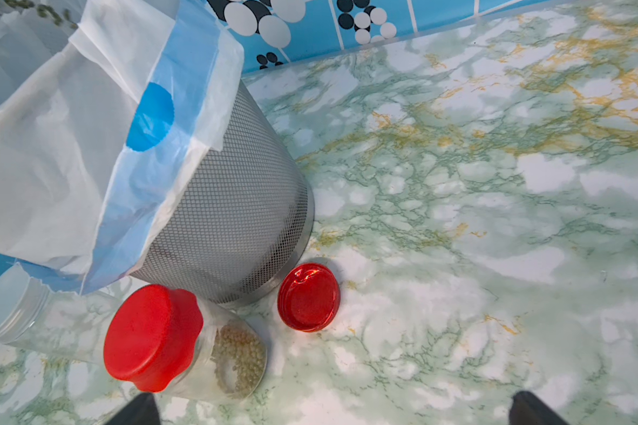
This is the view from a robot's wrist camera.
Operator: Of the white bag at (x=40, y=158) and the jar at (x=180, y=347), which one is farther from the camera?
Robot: the jar
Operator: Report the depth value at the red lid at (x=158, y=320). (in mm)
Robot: 262 mm
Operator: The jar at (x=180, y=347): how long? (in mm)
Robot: 137 mm
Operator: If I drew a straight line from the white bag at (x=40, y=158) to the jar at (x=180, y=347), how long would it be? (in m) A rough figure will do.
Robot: 0.15 m
